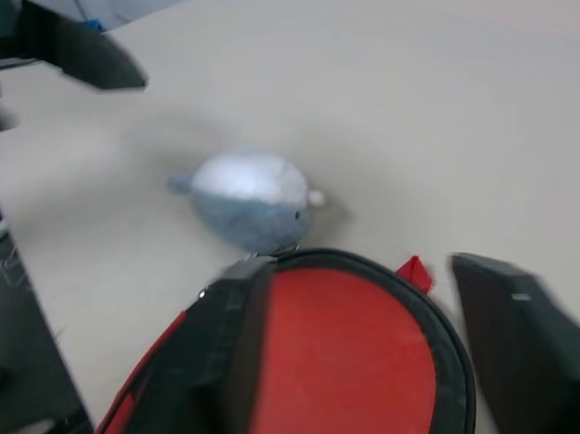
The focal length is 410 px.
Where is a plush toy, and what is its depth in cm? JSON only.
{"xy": [252, 198], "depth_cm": 24.9}
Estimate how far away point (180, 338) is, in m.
0.067
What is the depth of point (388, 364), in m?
0.211
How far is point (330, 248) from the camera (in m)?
0.255
